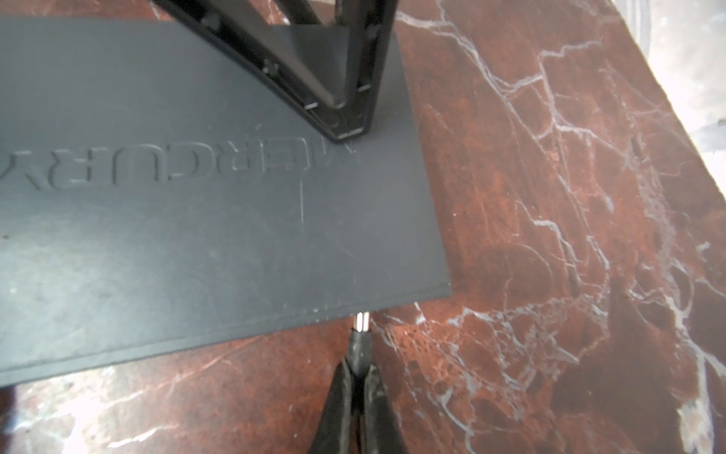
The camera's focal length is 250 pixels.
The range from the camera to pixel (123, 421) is 8.4 centimetres.
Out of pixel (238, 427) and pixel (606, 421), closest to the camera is pixel (238, 427).
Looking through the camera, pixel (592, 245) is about 13.4 centimetres away.
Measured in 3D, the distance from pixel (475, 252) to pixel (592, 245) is 6.9 centimetres.
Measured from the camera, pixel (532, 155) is 13.9 centimetres away.
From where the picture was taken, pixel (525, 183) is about 13.4 centimetres away.
